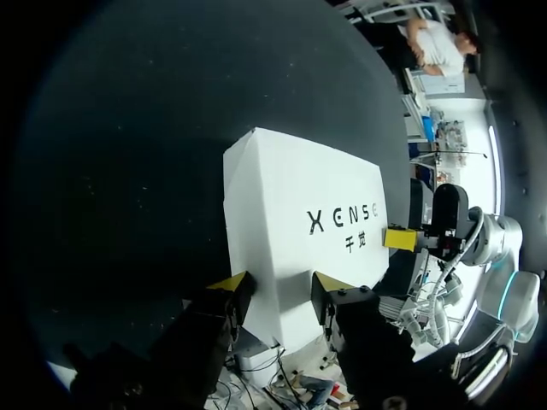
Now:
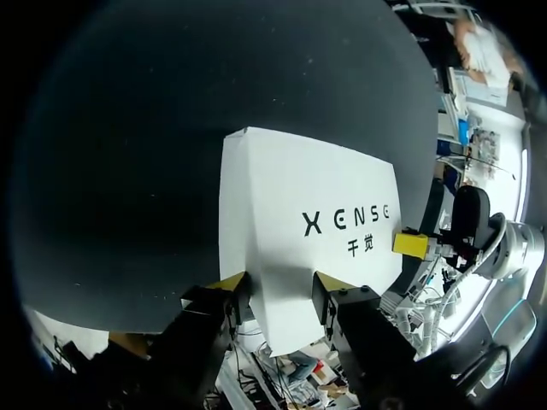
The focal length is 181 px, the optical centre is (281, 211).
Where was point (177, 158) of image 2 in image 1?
[175, 157]
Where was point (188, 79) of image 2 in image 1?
[186, 79]
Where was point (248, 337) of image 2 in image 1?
[257, 372]
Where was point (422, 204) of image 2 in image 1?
[406, 201]
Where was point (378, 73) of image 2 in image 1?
[348, 81]
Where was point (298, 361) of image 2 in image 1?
[313, 387]
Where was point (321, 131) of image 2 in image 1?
[312, 133]
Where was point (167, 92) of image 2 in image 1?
[165, 90]
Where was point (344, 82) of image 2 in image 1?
[323, 89]
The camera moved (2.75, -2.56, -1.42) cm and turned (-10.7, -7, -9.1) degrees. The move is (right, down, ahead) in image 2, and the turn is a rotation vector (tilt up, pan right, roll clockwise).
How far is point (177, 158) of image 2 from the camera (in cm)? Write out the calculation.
Match in image 1: (175, 157)
Lens distortion: too large to triangulate
Depth ≈ 11.5 cm
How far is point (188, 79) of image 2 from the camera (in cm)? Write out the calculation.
Match in image 1: (186, 79)
Lens distortion: too large to triangulate
Depth ≈ 9.6 cm
